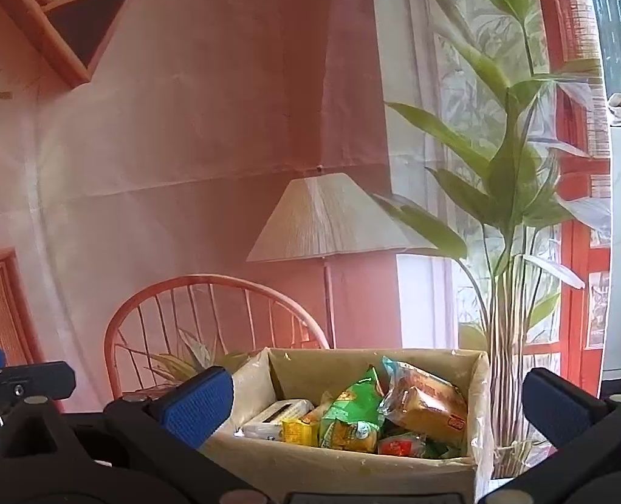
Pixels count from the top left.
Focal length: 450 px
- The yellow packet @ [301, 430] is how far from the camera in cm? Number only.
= 44.2
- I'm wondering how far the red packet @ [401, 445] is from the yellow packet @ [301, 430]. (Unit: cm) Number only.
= 10.4
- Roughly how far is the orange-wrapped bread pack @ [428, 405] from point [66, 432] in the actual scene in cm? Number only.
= 41.2
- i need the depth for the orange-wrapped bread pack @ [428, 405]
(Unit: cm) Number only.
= 42.8
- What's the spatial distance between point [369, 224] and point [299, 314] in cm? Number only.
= 17.5
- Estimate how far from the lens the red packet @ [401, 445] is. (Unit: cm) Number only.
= 41.3
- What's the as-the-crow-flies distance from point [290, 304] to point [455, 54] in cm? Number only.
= 45.3
